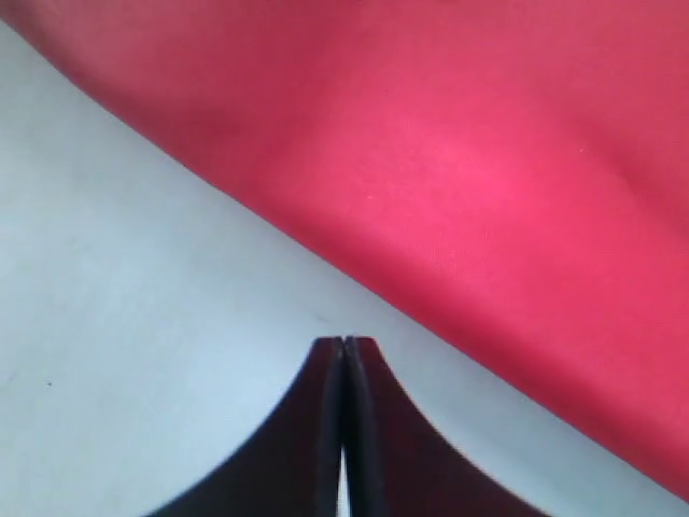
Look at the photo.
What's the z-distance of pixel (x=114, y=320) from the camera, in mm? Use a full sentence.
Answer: The distance between the camera and pixel (x=114, y=320) comes out to 196 mm.
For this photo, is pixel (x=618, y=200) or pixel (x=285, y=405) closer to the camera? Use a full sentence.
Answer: Of pixel (x=618, y=200) and pixel (x=285, y=405), the lower depth value goes to pixel (x=285, y=405).
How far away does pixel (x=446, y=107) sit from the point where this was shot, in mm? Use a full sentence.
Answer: The estimated depth of pixel (x=446, y=107) from the camera is 187 mm.
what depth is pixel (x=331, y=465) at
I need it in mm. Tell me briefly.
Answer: Measured from the camera, pixel (x=331, y=465) is 70 mm away.
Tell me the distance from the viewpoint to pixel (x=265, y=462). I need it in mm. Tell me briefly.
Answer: From the lens, pixel (x=265, y=462) is about 70 mm away.
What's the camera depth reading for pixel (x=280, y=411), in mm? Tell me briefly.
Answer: The camera depth at pixel (x=280, y=411) is 84 mm.
